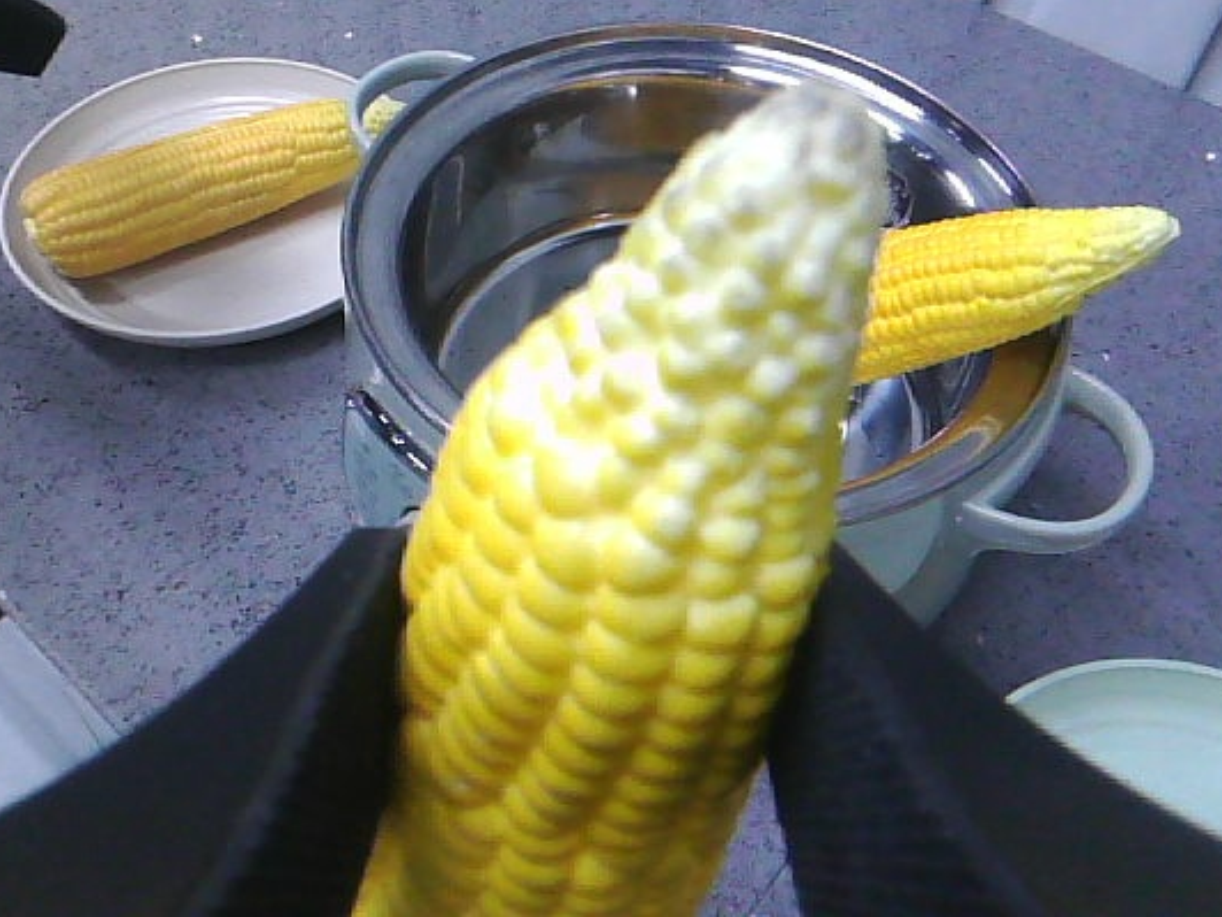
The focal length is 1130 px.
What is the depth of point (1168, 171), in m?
0.637
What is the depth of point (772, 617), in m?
0.097
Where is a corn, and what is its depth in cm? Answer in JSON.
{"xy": [623, 532], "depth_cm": 9.5}
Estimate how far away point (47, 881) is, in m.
0.059
